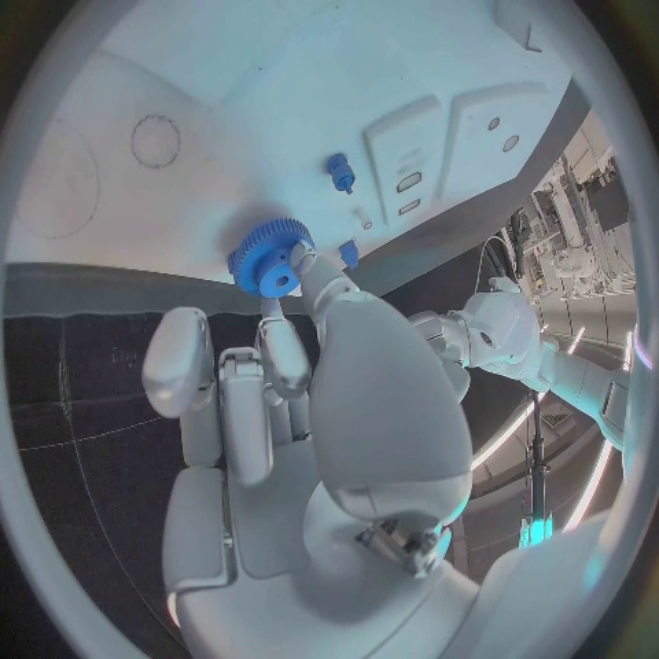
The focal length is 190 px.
What is the true 3D distance from pixel (232, 170) to the small blue peg @ (339, 170) (mm)?
Answer:
62
What is the distance between the camera and the small blue peg @ (339, 170) (mm)?
Answer:
97
How far off is pixel (361, 239) from whoever took this picture (mm)?
Answer:
209
distance from camera to pixel (232, 170) (mm)?
Answer:
79
does pixel (290, 157) sit further than 50 mm away from the lens
Write 1 for yes and 0 for no.
Answer:
1
Would you say pixel (422, 213) is behind pixel (378, 190), depth-wise, from the camera's view? Write 1 for yes and 0 for no.
Answer:
1
Pick the nearer of pixel (416, 212) and pixel (331, 192).
Answer:
pixel (331, 192)
Now find how far pixel (422, 213) is from pixel (416, 212). Measure in mm.
Answer:
28
